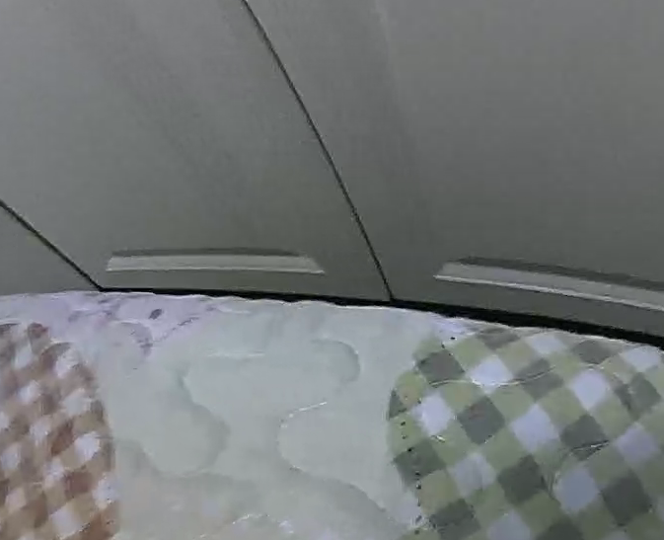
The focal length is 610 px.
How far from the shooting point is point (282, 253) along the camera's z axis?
0.69 m

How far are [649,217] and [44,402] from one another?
467mm

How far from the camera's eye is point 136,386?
0.545ft

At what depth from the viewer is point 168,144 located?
56.5cm

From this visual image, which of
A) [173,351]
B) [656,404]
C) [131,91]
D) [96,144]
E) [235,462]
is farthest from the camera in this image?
[96,144]

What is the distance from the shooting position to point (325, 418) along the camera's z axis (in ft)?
0.46

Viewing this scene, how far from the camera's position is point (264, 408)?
0.15m

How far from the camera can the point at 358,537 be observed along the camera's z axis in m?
0.12

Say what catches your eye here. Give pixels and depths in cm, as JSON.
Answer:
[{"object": "soft patchwork quilt", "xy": [576, 483], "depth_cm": 11.5}]

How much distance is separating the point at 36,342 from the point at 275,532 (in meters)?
0.12

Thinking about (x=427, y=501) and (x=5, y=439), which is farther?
(x=5, y=439)

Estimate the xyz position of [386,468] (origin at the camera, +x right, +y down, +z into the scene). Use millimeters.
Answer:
(13, 43, 129)

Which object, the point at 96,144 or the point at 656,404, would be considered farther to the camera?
the point at 96,144

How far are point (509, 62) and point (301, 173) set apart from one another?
9.13 inches

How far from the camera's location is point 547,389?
12.9 centimetres

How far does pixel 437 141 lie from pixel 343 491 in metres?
0.39

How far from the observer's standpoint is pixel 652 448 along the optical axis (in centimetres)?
11.3

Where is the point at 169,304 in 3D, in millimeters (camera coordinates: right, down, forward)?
(-50, 10, 183)
